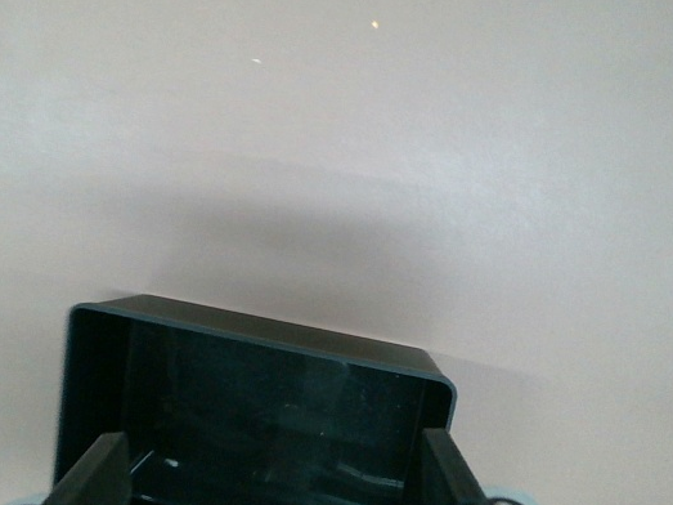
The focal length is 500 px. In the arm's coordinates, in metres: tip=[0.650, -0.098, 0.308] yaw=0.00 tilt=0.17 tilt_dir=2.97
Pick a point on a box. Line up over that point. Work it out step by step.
Box: pixel (273, 429)
Going straight down, the gripper lands at: (352, 290)
Offset right in the picture ≈ -0.079 m
Offset up in the picture ≈ -0.142 m
Picture right, in the arm's axes = (cos(yaw), sin(yaw)) = (cos(0.00), sin(0.00)) = (1.000, 0.000)
Picture up, in the arm's axes = (-sin(yaw), cos(yaw)) = (0.000, 1.000)
Move = offset right × picture right + offset up × picture up = -0.079 × (1.000, 0.000) + (-0.142) × (0.000, 1.000) = (-0.079, -0.142) m
Target = tip + move = (0.650, -0.098) + (-0.079, -0.142) = (0.571, -0.240) m
Distance to move = √((-0.079)² + (-0.142)²) = 0.162 m
Lined up before moving (within 0.02 m)? 0.162 ≥ 0.02, so no
